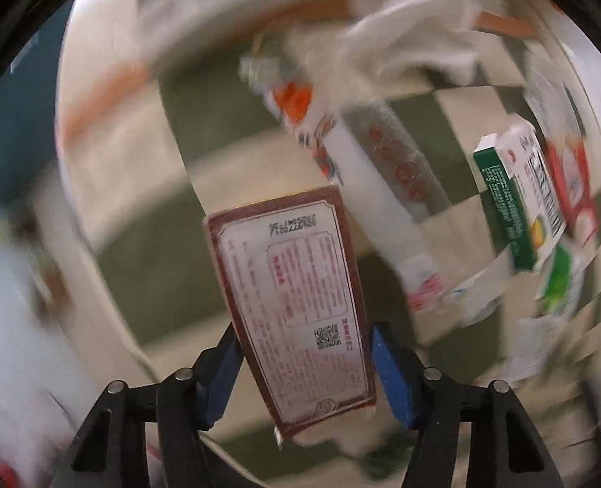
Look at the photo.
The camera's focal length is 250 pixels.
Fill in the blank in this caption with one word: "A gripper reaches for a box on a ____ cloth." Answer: Checkered
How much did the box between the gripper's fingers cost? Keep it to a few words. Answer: Can't tell from the photo.
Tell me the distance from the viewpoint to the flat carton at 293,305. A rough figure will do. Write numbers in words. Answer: ten centimetres
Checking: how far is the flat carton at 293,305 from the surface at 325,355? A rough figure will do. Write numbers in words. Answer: three centimetres
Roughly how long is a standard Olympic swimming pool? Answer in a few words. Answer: About 50 metres.
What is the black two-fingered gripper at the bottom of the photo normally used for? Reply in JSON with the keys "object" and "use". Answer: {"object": "gripper", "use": "grasping and holding objects"}
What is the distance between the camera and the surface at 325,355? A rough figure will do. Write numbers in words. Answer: ten centimetres
